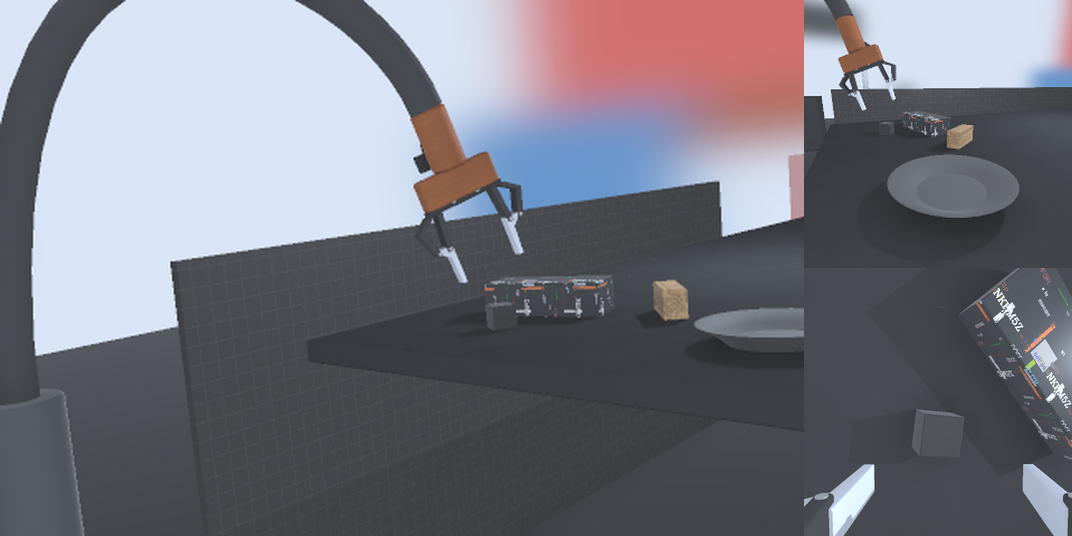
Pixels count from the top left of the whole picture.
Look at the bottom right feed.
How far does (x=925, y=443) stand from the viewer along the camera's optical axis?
187mm

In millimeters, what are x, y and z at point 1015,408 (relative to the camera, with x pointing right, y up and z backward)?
(72, -6, -241)

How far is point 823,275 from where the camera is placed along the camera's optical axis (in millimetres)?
188

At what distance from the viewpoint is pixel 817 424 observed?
0.195 m

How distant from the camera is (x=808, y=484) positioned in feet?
0.645

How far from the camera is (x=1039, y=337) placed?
189 mm

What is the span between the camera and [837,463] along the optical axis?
0.201m

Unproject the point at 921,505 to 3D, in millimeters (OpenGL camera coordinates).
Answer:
(-14, -87, -222)

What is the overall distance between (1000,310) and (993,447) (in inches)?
4.70

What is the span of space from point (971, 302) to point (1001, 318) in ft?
0.170

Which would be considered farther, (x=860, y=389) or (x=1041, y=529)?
(x=1041, y=529)

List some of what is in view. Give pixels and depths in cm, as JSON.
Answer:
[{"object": "box", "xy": [1050, 362], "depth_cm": 19.4}, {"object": "cube", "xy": [937, 434], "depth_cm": 18.9}]

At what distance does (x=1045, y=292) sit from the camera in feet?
0.615

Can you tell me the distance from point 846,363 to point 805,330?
0.034 metres

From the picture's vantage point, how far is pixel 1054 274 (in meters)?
0.188

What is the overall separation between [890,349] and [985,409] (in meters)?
0.096

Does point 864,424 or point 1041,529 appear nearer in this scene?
point 864,424
